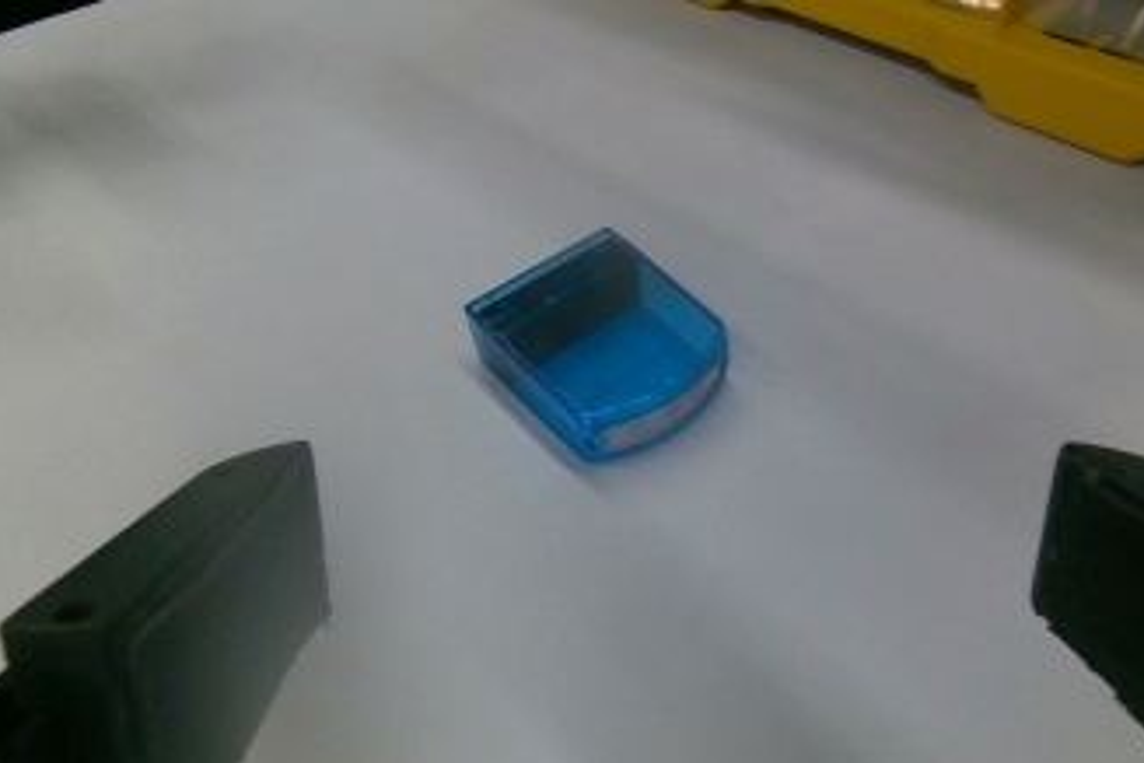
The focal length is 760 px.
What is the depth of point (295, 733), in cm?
15.8
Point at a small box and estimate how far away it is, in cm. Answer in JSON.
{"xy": [599, 344], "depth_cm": 19.7}
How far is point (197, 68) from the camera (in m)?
0.368
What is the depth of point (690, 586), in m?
0.170
